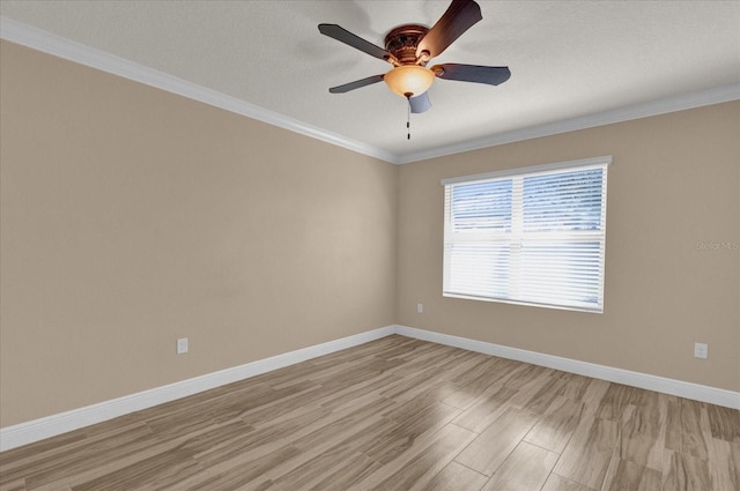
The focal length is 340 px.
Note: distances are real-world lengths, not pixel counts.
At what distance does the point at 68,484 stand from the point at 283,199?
2587mm

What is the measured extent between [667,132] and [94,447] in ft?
16.4

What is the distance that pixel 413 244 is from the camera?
4.84 m

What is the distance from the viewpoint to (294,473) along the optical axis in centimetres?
189

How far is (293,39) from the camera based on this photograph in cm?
217

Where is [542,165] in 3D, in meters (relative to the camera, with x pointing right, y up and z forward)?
(1.86, 0.86, 3.64)

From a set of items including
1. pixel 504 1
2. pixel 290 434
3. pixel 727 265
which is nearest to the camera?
pixel 504 1

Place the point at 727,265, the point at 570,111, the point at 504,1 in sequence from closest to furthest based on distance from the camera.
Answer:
the point at 504,1 → the point at 727,265 → the point at 570,111

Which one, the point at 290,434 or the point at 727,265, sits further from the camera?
the point at 727,265

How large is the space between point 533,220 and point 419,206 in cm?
154

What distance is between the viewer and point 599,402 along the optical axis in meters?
2.80

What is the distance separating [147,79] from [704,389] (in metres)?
5.13

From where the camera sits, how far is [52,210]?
2.23 m

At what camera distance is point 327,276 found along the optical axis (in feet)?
13.3

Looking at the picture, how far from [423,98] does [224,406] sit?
2.81 meters

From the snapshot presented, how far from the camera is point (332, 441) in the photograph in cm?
220

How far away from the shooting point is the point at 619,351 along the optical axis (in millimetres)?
3223

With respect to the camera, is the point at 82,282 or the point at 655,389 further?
the point at 655,389

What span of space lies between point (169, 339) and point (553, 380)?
3470 mm

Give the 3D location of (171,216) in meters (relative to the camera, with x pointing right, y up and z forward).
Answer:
(-1.62, 0.24, 2.76)

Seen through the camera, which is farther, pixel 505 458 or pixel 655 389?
pixel 655 389

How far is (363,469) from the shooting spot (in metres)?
1.93

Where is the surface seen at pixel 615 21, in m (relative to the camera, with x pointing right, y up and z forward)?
(1.43, 1.30, 1.97)
